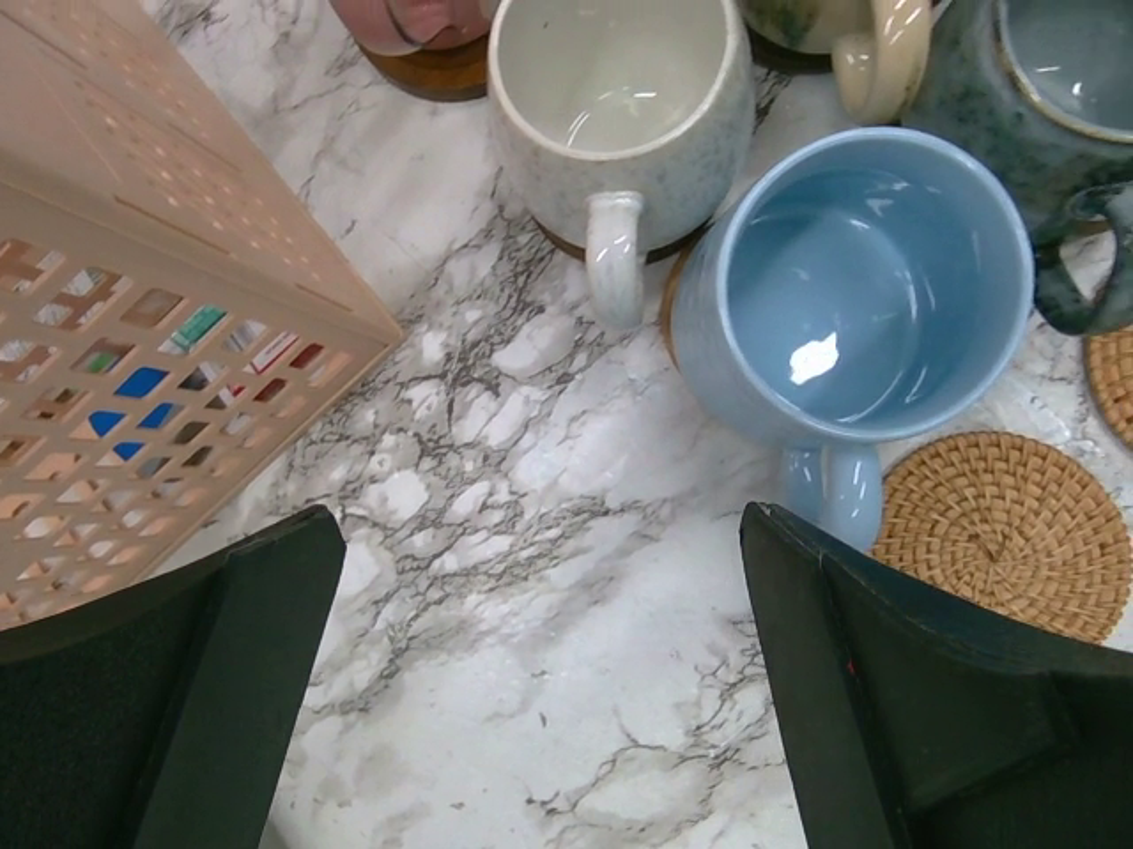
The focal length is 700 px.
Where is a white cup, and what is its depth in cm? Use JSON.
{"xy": [624, 98], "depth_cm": 29.0}
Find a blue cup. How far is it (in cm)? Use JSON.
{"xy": [852, 305], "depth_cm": 27.5}
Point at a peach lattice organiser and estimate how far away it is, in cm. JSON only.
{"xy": [186, 319], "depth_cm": 20.8}
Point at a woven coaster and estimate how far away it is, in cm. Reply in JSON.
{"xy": [997, 520], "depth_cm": 26.9}
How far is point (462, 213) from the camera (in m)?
0.320
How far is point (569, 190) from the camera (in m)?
0.228
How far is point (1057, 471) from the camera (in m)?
0.267
